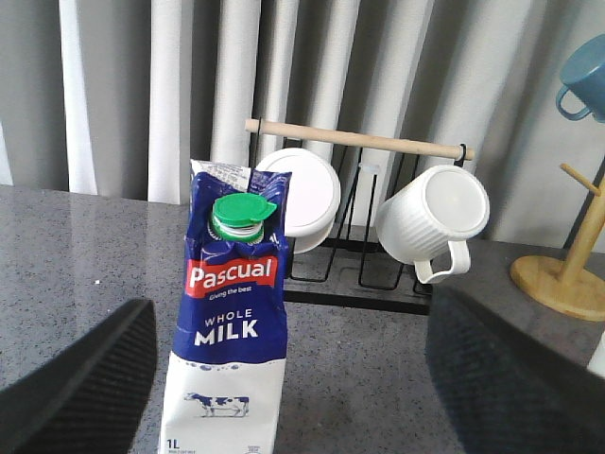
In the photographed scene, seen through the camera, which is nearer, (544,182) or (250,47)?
(250,47)

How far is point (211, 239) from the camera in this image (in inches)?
9.68

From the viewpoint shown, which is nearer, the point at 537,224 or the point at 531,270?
the point at 531,270

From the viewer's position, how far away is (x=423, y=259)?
1.603 ft

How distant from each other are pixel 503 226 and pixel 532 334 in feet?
0.817

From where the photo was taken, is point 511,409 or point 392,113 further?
point 392,113

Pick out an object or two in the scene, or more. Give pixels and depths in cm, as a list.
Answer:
- milk (233,323): 25.8 cm

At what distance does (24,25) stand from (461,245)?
567 mm

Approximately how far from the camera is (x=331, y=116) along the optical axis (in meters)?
0.616

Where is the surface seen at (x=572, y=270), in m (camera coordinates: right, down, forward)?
(0.347, 0.082, 0.603)

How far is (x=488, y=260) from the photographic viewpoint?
0.646 meters

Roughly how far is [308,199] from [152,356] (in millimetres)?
324

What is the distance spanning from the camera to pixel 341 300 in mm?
504

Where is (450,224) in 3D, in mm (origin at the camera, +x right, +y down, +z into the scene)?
(136, 17, 428)

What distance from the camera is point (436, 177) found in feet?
1.456

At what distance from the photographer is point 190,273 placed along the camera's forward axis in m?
0.238

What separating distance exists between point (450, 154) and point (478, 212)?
8.4cm

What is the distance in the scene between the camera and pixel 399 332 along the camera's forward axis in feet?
1.578
